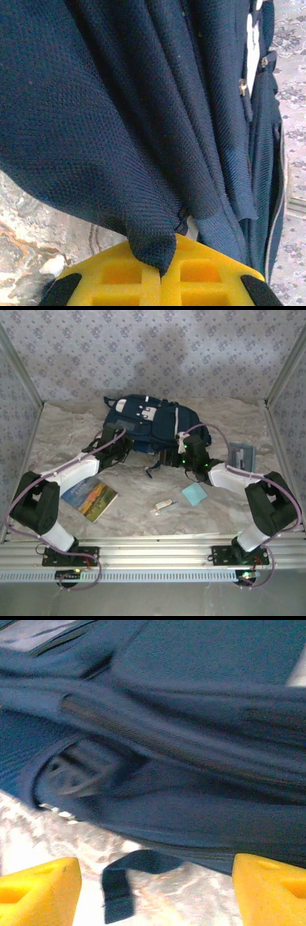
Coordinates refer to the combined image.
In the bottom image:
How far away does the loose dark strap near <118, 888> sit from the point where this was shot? Around 211 millimetres
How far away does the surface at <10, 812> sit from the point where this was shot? Around 326 millimetres
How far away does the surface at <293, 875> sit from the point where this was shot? Around 72 millimetres
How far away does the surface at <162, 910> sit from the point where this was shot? Around 188 millimetres
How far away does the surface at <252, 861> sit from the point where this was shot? Around 82 millimetres
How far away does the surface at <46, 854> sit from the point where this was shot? Around 267 millimetres
